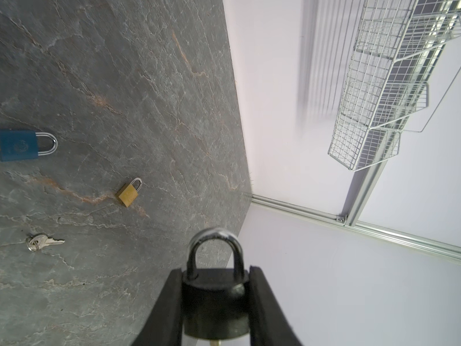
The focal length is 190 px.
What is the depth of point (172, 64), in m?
0.324
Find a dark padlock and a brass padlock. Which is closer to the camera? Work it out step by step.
Dark padlock: pixel (214, 287), depth: about 7.8 cm
Brass padlock: pixel (126, 195), depth: about 27.5 cm
Depths: 7.8 < 27.5
Closer to the camera: dark padlock
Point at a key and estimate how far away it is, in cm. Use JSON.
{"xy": [39, 240], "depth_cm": 20.1}
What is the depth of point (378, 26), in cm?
36.1
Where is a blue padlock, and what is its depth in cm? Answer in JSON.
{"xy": [16, 142], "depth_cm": 16.6}
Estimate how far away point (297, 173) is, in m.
0.733
